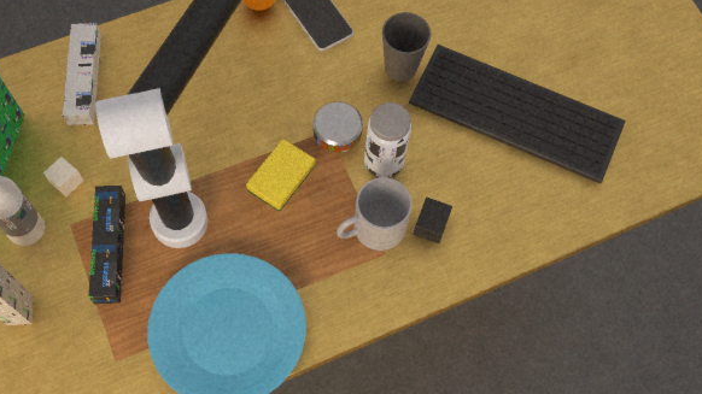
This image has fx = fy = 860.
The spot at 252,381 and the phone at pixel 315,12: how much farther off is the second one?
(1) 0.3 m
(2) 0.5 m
1
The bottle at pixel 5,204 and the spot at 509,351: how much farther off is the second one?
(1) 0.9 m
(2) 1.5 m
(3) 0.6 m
1
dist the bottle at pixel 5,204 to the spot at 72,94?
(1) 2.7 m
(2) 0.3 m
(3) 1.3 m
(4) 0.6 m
2
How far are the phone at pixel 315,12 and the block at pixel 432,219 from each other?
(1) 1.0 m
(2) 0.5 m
2
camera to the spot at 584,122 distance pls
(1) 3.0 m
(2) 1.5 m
2
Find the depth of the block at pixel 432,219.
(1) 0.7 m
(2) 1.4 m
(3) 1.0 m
2
